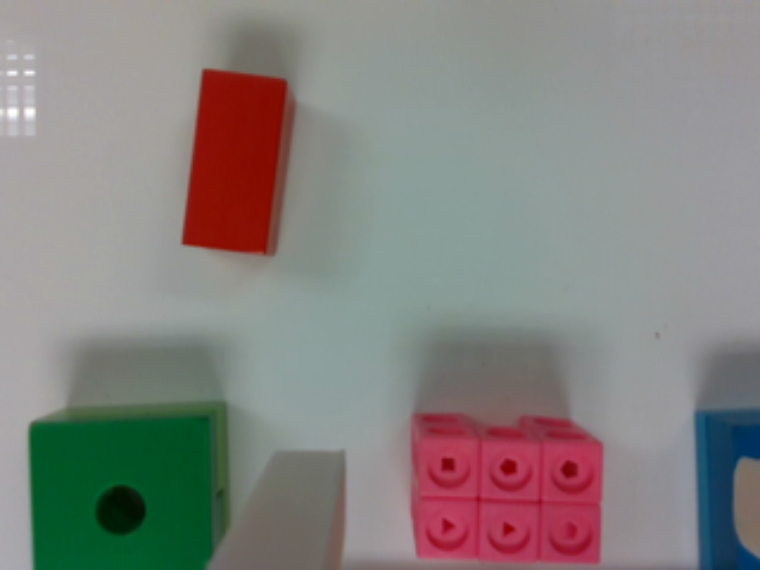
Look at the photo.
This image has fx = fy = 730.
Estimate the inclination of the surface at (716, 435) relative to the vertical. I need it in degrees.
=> 0 deg
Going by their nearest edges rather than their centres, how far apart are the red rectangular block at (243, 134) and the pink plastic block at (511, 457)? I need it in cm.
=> 9.2 cm
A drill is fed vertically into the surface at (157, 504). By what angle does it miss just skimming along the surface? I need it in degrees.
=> 88 deg
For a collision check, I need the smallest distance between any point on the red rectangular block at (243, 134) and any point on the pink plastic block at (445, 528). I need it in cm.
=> 9.4 cm
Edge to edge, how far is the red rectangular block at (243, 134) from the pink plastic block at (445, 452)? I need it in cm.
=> 7.7 cm
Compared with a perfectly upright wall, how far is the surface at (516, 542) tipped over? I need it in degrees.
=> 82 deg
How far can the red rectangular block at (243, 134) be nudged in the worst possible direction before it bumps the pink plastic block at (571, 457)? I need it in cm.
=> 10.4 cm
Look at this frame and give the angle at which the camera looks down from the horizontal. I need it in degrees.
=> 89 deg
